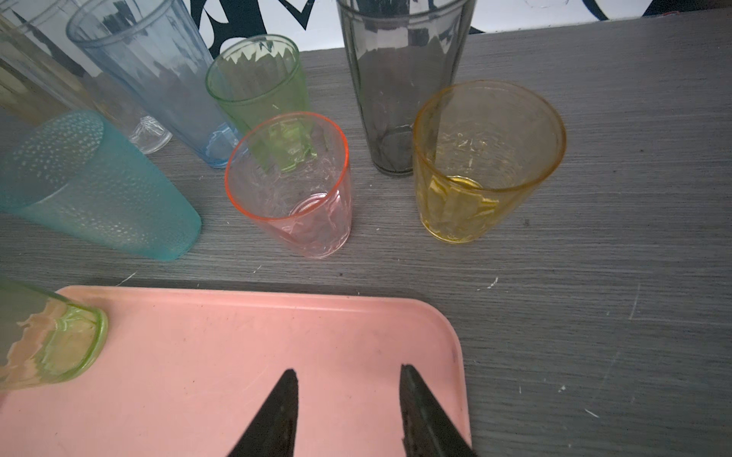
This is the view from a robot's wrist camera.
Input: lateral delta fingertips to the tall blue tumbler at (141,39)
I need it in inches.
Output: 5.7 in left
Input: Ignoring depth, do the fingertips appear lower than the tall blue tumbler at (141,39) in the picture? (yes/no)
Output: yes
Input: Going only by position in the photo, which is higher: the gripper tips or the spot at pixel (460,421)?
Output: the gripper tips
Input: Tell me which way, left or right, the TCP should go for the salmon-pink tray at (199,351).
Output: left
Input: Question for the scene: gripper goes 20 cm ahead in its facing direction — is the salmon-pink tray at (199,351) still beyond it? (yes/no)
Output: no
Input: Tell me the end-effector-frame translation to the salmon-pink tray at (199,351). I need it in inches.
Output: 4.9 in left, 3.6 in down, 3.4 in forward
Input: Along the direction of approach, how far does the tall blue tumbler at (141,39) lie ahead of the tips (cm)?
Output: 15.8 cm
